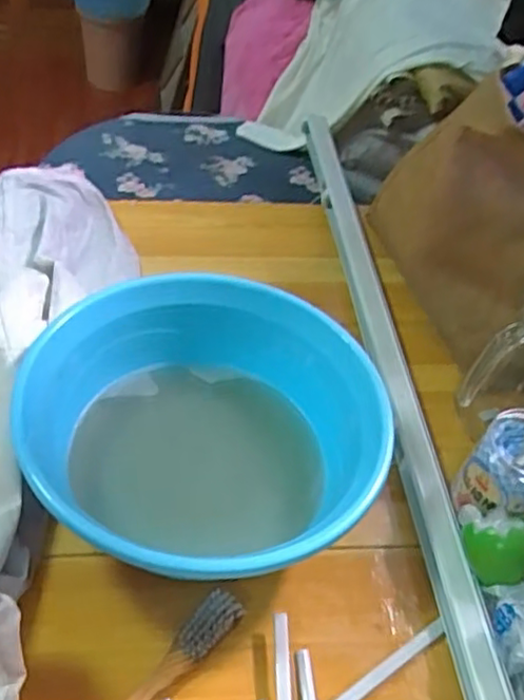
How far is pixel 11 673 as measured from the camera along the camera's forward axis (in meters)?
0.492

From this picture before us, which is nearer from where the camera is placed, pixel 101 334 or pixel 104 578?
pixel 104 578

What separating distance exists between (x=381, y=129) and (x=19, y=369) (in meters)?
0.849

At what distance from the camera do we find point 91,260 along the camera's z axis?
0.926 m

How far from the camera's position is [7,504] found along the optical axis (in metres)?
0.632

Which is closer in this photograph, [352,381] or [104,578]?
[104,578]

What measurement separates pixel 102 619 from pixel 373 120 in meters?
0.972

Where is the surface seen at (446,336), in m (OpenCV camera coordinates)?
(0.233, -0.015, 0.923)

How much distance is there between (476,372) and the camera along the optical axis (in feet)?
2.469

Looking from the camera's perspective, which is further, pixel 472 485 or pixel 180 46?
pixel 180 46

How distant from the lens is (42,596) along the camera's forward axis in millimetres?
636

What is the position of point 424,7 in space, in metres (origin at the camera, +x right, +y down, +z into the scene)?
(0.294, -0.623, 1.394)

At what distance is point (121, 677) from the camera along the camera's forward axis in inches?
23.16

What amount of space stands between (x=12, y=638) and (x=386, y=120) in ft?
3.482

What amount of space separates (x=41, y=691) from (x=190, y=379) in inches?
14.44

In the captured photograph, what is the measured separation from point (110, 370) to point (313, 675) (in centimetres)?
38.0

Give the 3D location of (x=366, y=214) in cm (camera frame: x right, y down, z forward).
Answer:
(15.3, -19.8, 109.2)

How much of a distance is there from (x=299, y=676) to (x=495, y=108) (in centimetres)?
62.5

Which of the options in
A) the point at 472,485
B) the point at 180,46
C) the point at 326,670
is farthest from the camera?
the point at 180,46

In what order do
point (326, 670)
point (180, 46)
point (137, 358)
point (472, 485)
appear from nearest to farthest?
point (326, 670) < point (472, 485) < point (137, 358) < point (180, 46)

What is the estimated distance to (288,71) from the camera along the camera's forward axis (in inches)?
57.34

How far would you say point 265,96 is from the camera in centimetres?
150.9

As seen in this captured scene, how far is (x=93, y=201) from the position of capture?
0.994 meters
